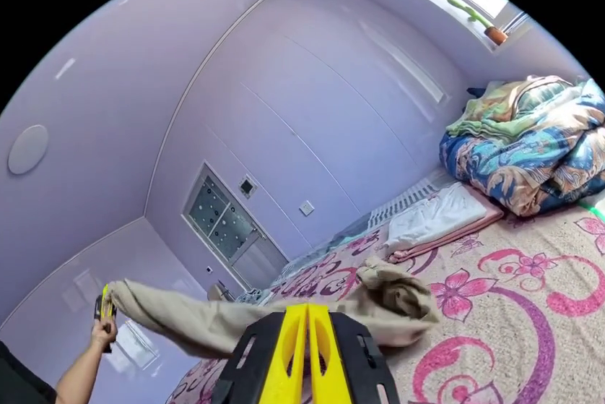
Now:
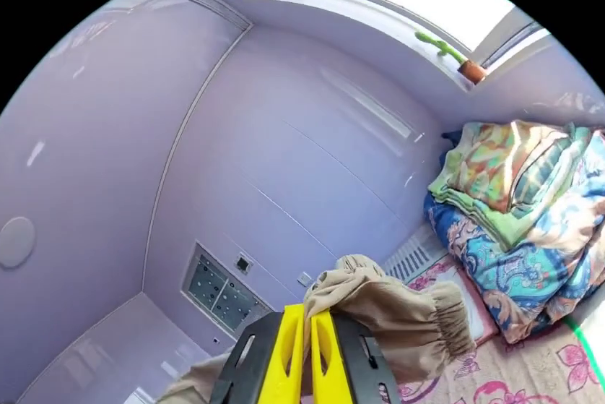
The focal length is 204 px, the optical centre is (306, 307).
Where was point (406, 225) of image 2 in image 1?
[420, 168]
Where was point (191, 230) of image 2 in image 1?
[201, 151]
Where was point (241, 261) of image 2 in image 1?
[246, 183]
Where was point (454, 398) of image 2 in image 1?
[452, 270]
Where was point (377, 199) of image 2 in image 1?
[393, 137]
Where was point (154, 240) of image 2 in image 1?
[163, 162]
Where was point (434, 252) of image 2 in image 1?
[443, 184]
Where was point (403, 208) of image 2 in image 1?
[419, 150]
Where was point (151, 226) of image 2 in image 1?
[163, 148]
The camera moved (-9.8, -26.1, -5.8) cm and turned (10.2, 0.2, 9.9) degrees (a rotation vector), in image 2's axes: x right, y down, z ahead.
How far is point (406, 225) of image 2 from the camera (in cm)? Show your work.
Match in image 1: (420, 168)
Lens distortion: too large to triangulate
Depth ≈ 121.7 cm
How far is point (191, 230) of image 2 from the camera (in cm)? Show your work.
Match in image 1: (201, 151)
Lens distortion: too large to triangulate
Depth ≈ 174.4 cm
